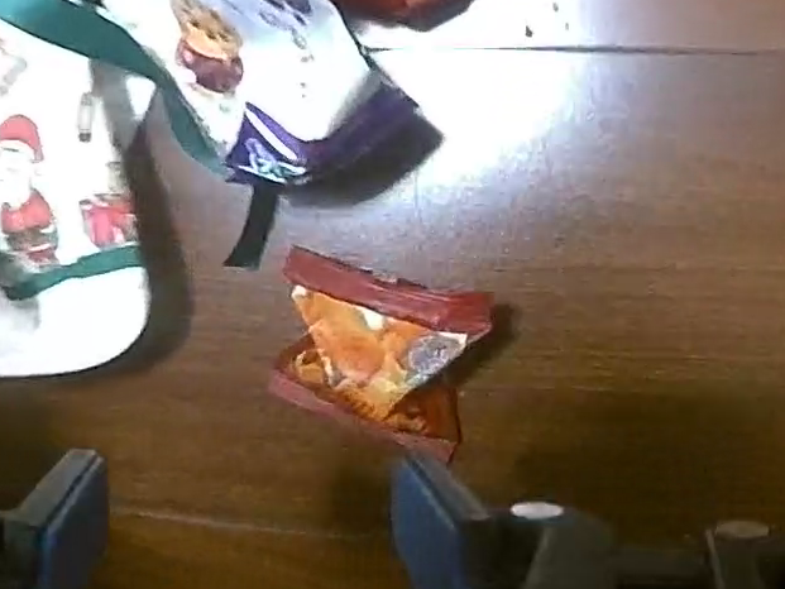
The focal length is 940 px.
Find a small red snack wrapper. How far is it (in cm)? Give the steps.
Pixel: (381, 338)
Opposite edges: (360, 413), (392, 278)
Span in pixels = √((392 - 360)² + (413 - 278)²) = 139 px
Actual span ≈ 4.0 cm
Distance from the camera = focal length × actual span / span in pixels = 940 × 4.0 / 139 = 27.1 cm
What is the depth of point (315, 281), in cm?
26.8
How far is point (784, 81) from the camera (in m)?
0.234
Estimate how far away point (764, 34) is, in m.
0.235
